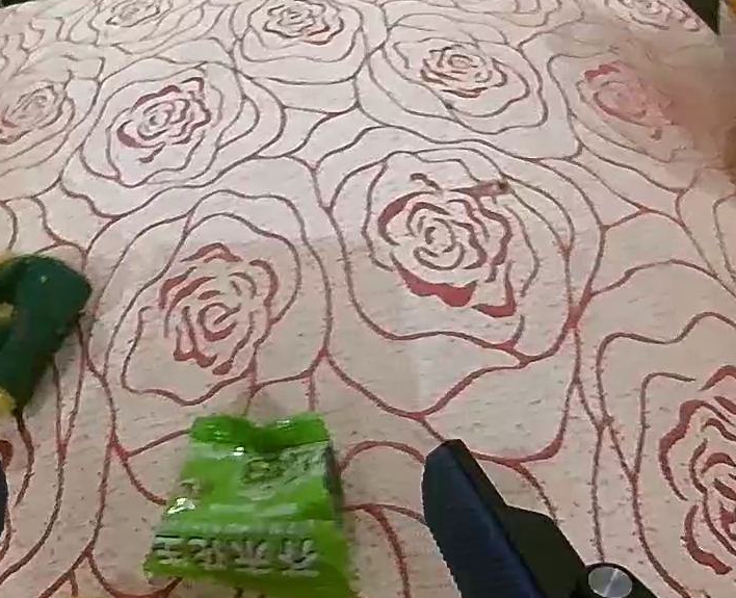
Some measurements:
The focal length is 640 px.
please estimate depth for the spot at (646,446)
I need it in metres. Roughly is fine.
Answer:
about 0.19 metres
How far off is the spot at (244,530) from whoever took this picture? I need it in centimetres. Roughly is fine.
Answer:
about 15 centimetres
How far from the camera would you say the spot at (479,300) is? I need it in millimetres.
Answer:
about 232 millimetres
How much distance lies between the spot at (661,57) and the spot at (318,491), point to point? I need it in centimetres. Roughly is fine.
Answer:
about 36 centimetres
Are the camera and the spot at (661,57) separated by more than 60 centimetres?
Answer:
no
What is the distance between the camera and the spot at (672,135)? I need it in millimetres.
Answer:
about 304 millimetres
